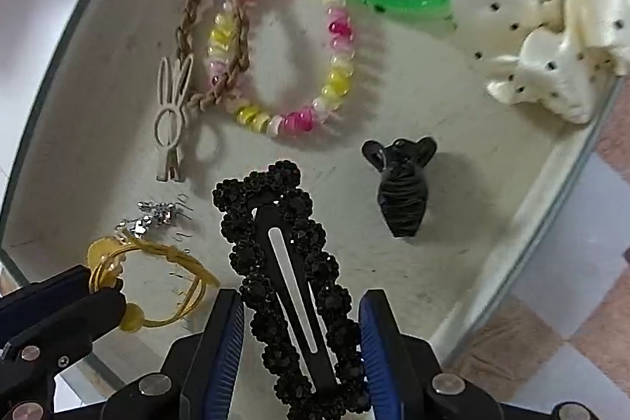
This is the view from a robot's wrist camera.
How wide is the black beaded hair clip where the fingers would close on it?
Around 25 mm
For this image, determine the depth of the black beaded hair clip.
Around 128 mm
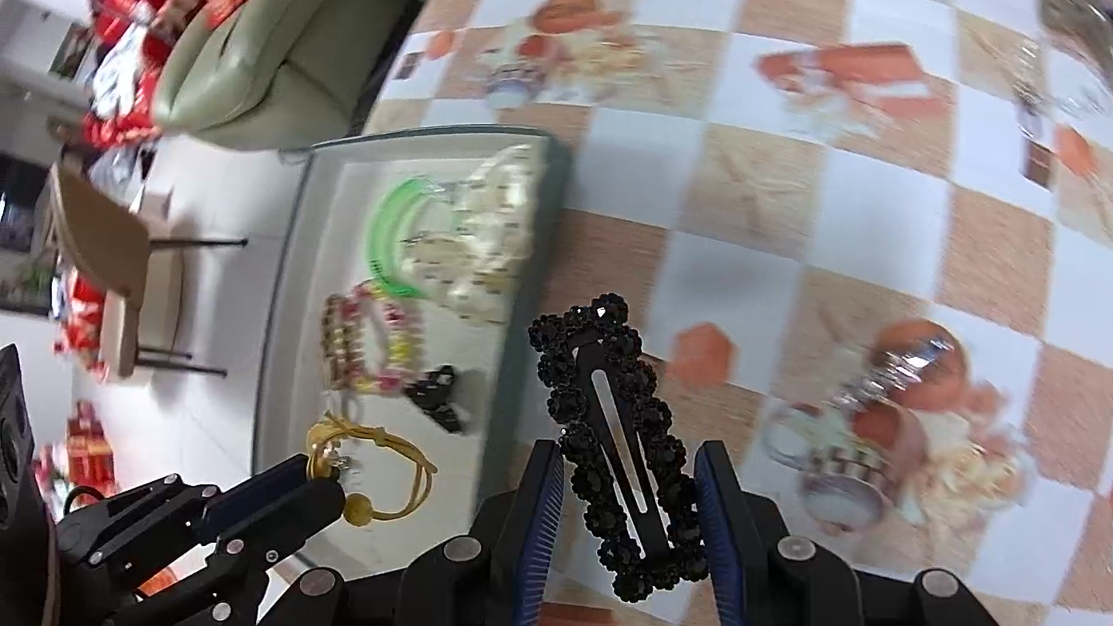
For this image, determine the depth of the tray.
Around 320 mm
